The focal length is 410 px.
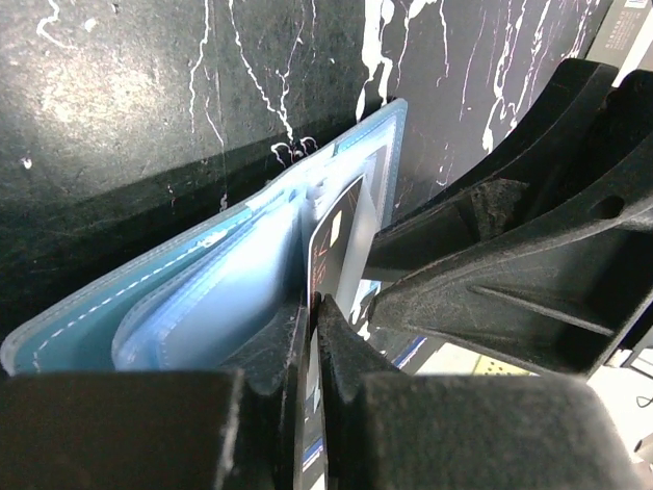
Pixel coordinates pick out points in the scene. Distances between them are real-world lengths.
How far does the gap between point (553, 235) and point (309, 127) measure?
0.275 feet

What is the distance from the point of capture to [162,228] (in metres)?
0.109

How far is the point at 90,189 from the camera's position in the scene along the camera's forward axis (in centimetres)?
9.0

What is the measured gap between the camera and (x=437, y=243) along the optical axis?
0.566ft

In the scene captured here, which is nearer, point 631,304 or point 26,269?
point 26,269

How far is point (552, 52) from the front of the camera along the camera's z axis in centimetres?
30.2

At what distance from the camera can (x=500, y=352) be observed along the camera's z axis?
146 millimetres

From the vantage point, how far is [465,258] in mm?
134

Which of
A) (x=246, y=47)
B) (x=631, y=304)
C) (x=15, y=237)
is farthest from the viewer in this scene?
(x=631, y=304)

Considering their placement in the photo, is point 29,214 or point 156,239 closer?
point 29,214

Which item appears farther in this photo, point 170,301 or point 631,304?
point 631,304

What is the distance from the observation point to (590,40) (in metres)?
0.370

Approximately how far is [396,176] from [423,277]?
0.209 feet

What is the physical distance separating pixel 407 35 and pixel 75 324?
0.147 meters

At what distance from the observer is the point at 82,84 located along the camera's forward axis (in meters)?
0.080

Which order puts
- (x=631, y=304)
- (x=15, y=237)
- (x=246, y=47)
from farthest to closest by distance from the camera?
(x=631, y=304)
(x=246, y=47)
(x=15, y=237)

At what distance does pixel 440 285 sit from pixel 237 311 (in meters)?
0.067

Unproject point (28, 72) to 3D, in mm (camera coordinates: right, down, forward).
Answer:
(-54, -31, 72)

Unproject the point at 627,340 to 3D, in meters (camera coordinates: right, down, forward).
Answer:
(0.106, 0.034, 0.143)

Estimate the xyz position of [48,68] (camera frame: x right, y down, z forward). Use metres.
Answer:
(-0.052, -0.033, 0.074)

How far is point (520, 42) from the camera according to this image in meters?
0.247

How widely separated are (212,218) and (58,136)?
1.58 inches

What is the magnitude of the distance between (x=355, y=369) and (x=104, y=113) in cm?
7.4
